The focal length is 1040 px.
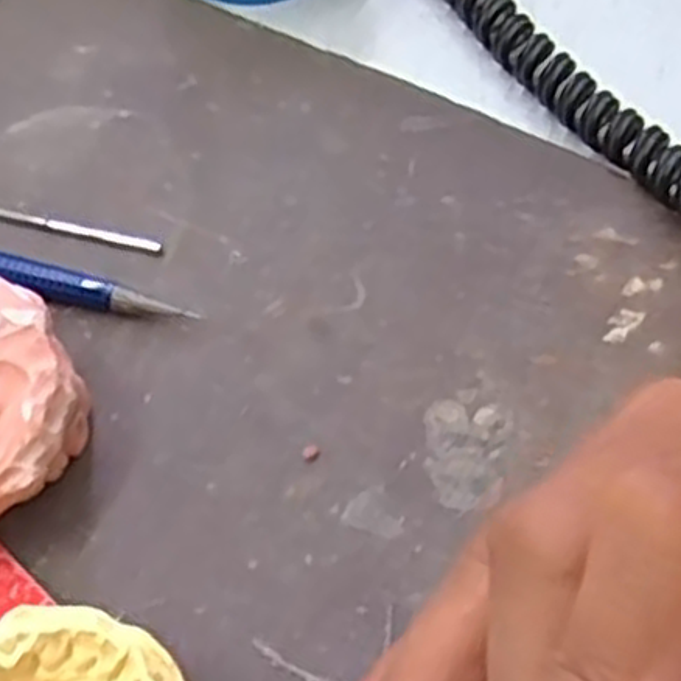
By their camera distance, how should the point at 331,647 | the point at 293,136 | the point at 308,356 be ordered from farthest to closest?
the point at 293,136, the point at 308,356, the point at 331,647

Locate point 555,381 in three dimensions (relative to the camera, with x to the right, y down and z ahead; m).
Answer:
(0.051, 0.010, 0.244)

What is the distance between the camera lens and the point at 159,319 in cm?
25.1

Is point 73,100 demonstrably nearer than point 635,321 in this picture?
No

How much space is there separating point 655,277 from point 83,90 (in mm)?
160

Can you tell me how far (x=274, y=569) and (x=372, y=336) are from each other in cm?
5.9

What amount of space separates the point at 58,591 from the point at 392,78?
155mm

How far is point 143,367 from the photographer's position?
24.6 centimetres

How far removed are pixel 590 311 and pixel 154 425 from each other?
0.352 ft

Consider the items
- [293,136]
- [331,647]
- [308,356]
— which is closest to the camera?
[331,647]

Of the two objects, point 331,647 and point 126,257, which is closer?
point 331,647

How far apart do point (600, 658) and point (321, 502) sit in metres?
0.112

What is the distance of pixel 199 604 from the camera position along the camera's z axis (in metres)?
0.221

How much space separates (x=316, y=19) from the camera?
0.992 feet

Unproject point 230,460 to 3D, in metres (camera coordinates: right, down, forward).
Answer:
(-0.024, 0.026, 0.235)

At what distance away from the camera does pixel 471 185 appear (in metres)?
0.270

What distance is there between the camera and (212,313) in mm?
253

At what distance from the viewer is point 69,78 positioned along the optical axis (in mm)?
286

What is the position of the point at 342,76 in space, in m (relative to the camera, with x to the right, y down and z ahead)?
(0.001, -0.073, 0.285)

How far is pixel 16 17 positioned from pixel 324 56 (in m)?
0.087

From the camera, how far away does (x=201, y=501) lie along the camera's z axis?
232mm

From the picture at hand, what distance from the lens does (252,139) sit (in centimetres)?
27.8

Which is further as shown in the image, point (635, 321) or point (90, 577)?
point (635, 321)
